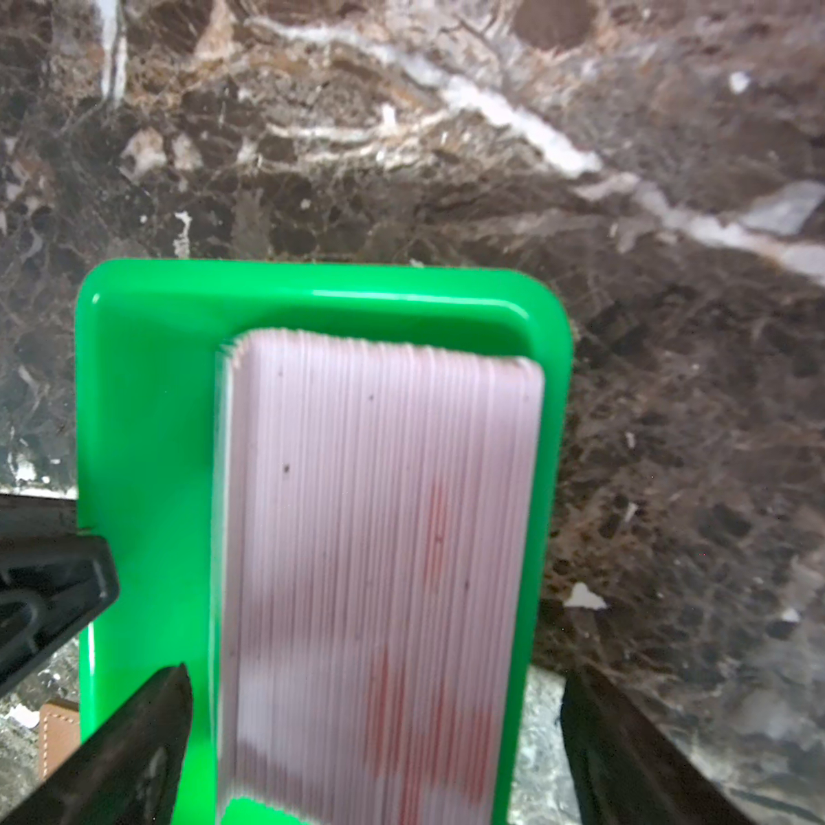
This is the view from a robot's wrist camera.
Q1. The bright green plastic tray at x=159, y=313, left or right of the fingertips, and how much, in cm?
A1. 4.3 cm left

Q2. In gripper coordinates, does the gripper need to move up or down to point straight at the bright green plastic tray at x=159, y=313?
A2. up

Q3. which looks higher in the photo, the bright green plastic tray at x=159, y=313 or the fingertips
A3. the bright green plastic tray at x=159, y=313

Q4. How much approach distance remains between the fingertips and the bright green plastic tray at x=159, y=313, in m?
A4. approx. 0.035 m

